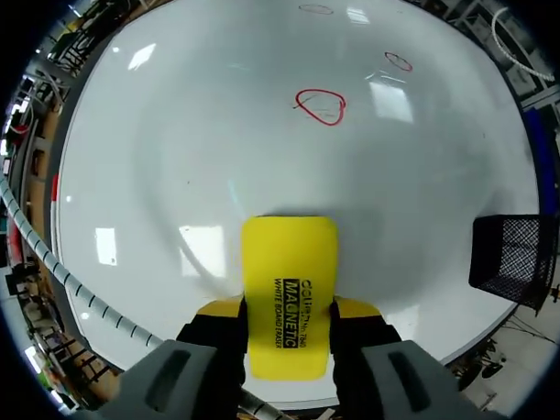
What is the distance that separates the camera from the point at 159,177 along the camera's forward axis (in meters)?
0.125

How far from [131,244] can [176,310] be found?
0.214 ft

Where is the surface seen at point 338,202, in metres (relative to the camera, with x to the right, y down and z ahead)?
(0.038, -0.005, 0.120)

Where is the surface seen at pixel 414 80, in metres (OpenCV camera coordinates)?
(0.130, -0.130, 0.123)

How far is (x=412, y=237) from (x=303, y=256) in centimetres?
9.1

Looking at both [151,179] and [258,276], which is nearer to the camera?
[258,276]

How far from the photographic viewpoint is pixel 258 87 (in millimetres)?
126

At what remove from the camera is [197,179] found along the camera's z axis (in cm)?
12.4

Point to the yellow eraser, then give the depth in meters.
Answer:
[289, 303], 0.088 meters

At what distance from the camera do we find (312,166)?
12.2 cm

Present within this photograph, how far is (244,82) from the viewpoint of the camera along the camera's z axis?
12.6cm

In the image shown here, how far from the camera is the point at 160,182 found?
12.5 centimetres

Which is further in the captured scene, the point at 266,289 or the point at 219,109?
the point at 219,109

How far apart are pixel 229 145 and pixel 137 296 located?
5.90 inches

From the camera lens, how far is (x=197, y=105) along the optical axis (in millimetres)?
127

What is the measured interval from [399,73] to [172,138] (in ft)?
0.685

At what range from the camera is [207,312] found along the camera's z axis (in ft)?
0.255
